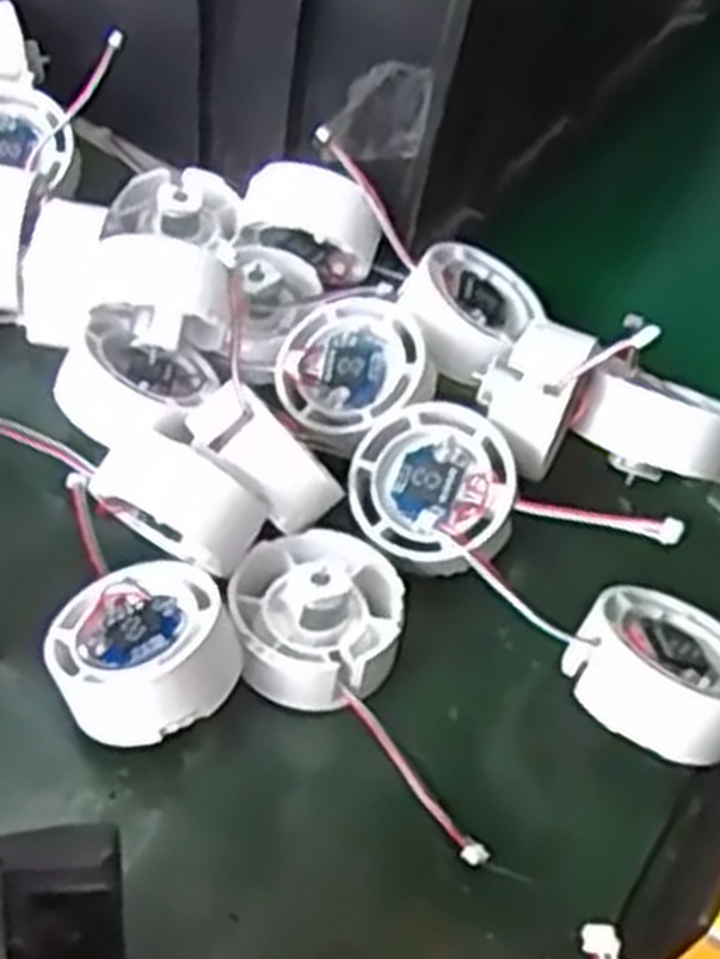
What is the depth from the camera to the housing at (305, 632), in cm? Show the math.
Opposite edges: (315, 527), (315, 713)
True span parallel to the image plane ~ 5.8 cm
Span in the image = 713 - 527 = 186 px
Focal length ~ 1240 px
Depth = focal length * true span / span in the image = 1240 * 5.8 / 186 = 38.7 cm
